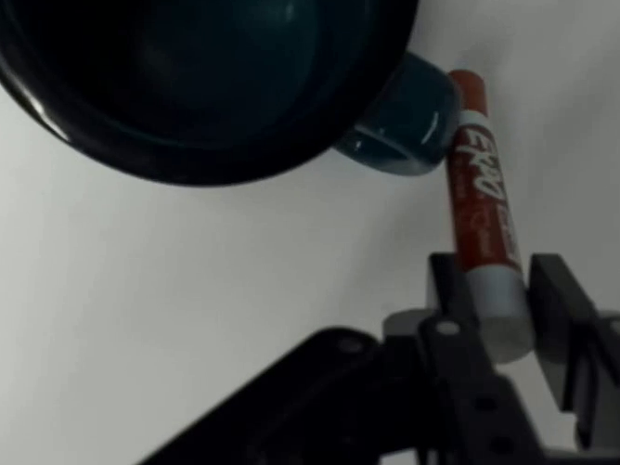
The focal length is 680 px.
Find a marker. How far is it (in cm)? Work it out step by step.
Pixel: (484, 193)
Edge pixels: (452, 222), (510, 211)
Apparent size = √((510 − 452)² + (222 − 211)²) = 59 px
Actual size ≈ 1.6 cm
Depth = focal length × actual size / apparent size = 680 × 1.6 / 59 = 18.4 cm
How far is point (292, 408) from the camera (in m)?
0.103
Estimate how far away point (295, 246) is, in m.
0.261
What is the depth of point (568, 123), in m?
0.286
